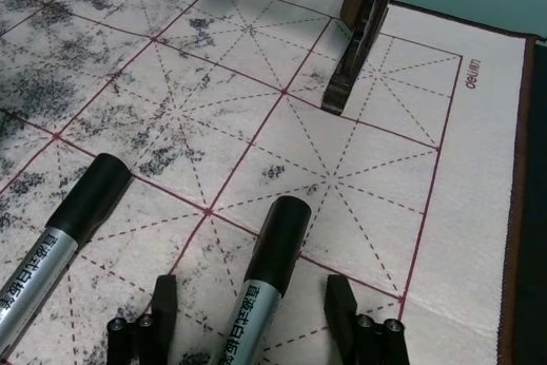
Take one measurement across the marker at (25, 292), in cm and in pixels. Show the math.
Real size ≈ 1.6 cm
Opposite edges: (8, 280), (39, 303)
Apparent size = √((39 - 8)² + (303 - 280)²) = 39 px
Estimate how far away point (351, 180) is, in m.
0.224
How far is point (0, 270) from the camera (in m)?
0.187
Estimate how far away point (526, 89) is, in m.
0.274
